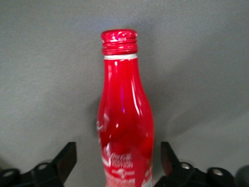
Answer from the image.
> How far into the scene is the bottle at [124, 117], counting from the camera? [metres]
0.126 m
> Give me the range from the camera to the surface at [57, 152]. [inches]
6.6 in
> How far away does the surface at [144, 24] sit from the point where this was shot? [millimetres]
132 mm
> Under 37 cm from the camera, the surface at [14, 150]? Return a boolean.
true
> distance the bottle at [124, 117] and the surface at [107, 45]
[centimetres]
6.0 cm
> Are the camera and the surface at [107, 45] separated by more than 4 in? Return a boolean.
true
